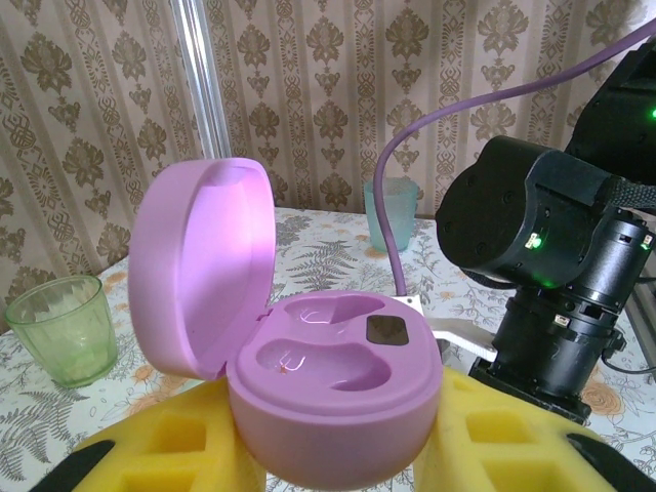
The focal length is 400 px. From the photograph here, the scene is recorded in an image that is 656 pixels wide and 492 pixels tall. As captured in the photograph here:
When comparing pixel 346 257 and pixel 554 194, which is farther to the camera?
pixel 346 257

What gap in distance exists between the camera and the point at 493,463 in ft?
0.183

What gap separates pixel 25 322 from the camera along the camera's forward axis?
1.159 feet

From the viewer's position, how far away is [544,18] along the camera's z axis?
562mm

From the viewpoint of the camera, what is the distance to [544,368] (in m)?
0.230

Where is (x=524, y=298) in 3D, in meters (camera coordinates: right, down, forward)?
(0.118, 0.032, 0.244)

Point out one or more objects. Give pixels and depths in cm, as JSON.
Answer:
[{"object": "open pink-purple charging case", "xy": [328, 410], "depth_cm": 5.7}]

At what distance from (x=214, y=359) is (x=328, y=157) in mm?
729

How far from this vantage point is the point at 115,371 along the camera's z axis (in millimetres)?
420

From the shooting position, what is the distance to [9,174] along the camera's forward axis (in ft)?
1.638

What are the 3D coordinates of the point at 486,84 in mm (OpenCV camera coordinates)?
(244, -255, 624)

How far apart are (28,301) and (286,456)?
452mm

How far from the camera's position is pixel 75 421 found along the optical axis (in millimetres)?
365

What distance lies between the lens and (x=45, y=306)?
16.20 inches

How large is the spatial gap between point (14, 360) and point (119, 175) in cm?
31.9

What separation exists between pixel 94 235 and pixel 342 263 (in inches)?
15.36

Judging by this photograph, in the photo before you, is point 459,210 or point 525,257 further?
point 459,210

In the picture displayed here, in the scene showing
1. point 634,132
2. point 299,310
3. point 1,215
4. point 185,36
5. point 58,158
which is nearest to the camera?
point 299,310
